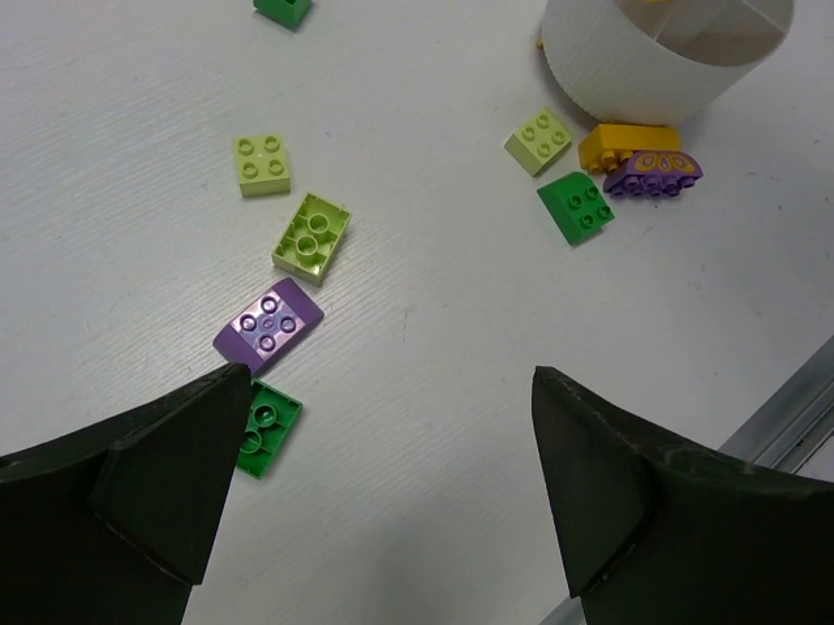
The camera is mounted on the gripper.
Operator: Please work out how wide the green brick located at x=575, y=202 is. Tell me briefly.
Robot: roughly 3.8 centimetres
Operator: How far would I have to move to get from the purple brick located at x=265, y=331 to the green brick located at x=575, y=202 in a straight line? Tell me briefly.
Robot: Around 22.9 centimetres, point to point.
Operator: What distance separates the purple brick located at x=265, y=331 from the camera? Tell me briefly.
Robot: The purple brick located at x=265, y=331 sits about 30.0 centimetres away.
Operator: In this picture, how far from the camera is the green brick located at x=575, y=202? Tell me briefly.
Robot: Somewhere near 36.1 centimetres.
